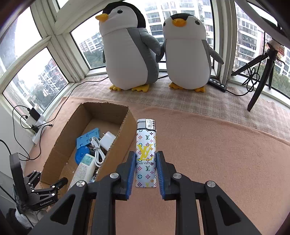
1. Find the depth of the lighter at x=146, y=154.
11.1 centimeters
2. The point at x=103, y=156 or the point at x=173, y=214: which one is farther away from the camera?
The point at x=103, y=156
3. Of the point at x=98, y=149 and the point at x=223, y=160, which is a longer way from the camera?
The point at x=98, y=149
4. What distance is the point at x=179, y=160 from the camera at?
19.0 centimeters
5. Camera-to-point at x=210, y=175 range?
15.8 centimeters
6. Calculate the distance from the point at x=107, y=87 to the lighter at x=146, y=154.
37.0 centimeters
